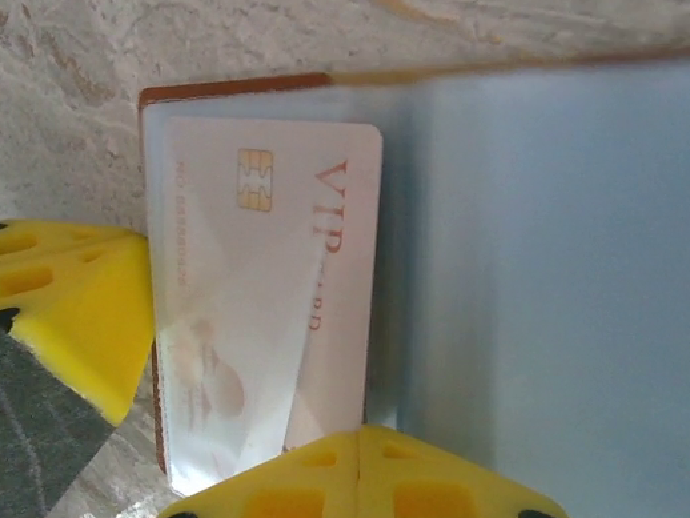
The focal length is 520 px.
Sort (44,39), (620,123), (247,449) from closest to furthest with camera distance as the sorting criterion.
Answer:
(620,123) < (247,449) < (44,39)

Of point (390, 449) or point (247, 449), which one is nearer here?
point (390, 449)

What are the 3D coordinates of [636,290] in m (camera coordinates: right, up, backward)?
(0.044, -0.005, -0.078)

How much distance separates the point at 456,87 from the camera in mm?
86

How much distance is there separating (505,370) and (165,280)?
77 millimetres

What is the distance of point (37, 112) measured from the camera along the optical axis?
0.159 meters

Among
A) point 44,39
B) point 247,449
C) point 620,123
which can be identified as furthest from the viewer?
point 44,39

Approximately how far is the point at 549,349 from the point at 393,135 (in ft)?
0.143

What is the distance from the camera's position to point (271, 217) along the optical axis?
9.8 centimetres

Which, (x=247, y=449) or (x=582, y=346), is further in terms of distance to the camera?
(x=247, y=449)

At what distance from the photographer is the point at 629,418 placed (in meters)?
0.082

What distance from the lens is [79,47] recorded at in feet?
0.466

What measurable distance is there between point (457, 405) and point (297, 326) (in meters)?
0.033

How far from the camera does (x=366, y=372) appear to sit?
9.3cm

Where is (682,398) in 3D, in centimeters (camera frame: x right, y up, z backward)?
(5.1, -2.1, -7.8)

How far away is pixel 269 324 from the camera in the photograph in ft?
0.337

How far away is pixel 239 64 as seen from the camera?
0.370 ft

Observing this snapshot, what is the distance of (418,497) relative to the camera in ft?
0.234

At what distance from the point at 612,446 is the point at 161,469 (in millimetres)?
120

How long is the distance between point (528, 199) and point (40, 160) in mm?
151

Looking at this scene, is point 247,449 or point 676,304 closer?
point 676,304

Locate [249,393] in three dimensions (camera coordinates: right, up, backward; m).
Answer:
(-0.020, -0.028, -0.110)

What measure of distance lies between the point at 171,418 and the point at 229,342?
0.035 m
